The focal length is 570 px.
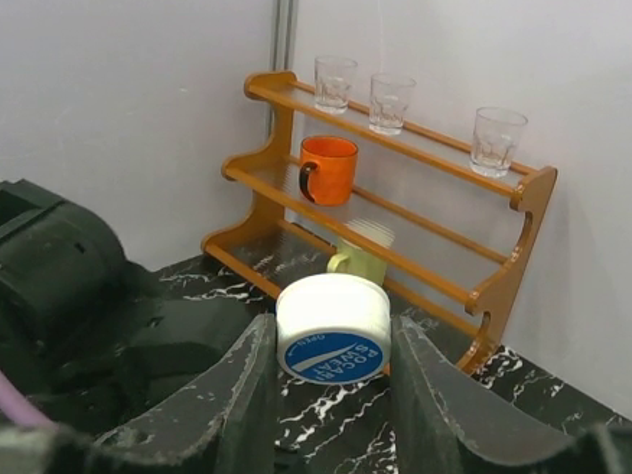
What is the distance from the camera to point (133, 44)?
2.734 ft

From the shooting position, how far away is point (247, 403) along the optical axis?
8.9cm

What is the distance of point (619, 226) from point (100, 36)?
73.3 cm

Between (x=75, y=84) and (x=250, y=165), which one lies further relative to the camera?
(x=250, y=165)

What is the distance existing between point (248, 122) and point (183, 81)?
16.0 centimetres

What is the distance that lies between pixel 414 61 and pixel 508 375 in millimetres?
479

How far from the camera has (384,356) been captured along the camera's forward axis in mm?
135

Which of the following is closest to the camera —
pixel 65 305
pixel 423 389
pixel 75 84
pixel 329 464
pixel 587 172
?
pixel 423 389

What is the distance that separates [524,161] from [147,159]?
0.581 metres

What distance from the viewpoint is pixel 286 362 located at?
11.9 centimetres

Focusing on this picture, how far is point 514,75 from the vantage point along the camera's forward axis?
72.8 centimetres

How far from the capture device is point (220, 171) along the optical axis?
1.045 meters

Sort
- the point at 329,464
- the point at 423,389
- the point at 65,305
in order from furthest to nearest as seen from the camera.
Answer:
the point at 329,464
the point at 65,305
the point at 423,389

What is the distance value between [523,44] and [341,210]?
35.3 cm

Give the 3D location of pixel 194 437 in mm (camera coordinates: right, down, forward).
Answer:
(-16, 26, 72)

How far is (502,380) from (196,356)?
2.111 ft

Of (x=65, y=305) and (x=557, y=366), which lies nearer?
(x=65, y=305)

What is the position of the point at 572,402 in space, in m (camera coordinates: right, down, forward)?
(0.362, 0.233, 0.772)

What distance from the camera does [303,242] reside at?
108.0cm

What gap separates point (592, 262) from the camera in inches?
28.56

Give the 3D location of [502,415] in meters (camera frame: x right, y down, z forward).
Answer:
(0.027, 0.026, 0.079)

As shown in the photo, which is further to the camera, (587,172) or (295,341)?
(587,172)

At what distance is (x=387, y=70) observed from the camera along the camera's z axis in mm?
868
